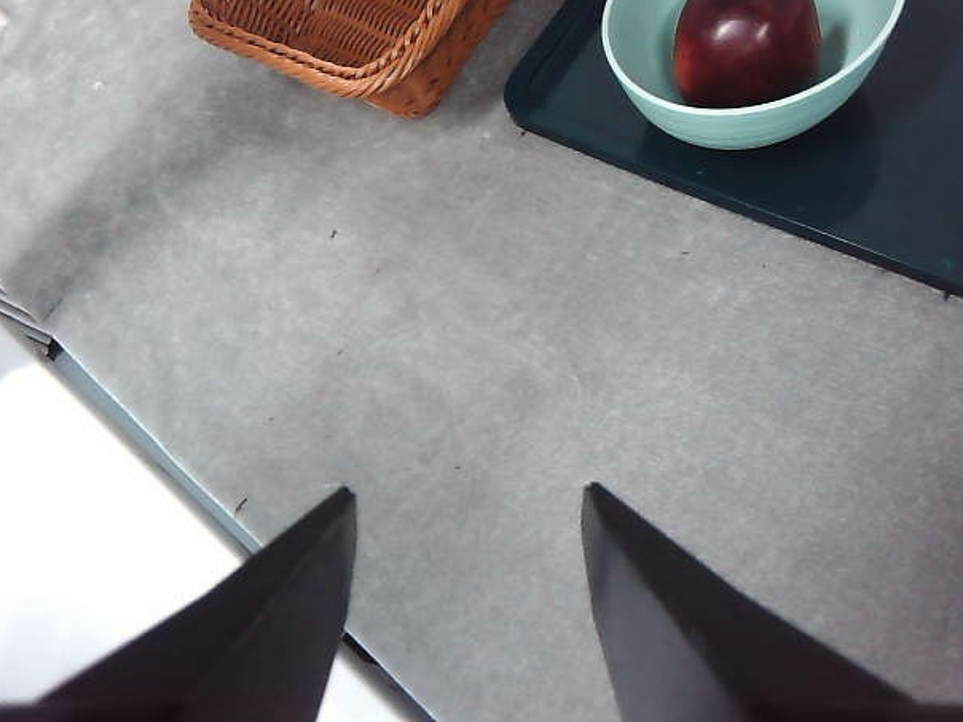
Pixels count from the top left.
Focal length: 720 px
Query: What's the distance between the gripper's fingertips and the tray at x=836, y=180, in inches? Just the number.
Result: 11
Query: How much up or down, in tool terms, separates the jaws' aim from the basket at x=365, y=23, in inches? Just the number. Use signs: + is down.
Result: -4
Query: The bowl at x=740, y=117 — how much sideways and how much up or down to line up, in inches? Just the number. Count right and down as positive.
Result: 4, -2
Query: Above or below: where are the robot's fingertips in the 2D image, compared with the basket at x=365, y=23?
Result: below
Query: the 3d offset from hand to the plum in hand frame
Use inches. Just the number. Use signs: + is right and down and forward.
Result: 4, -3, 8
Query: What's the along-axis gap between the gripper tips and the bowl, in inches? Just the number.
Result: 8
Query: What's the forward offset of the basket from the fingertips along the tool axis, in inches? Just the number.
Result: 16
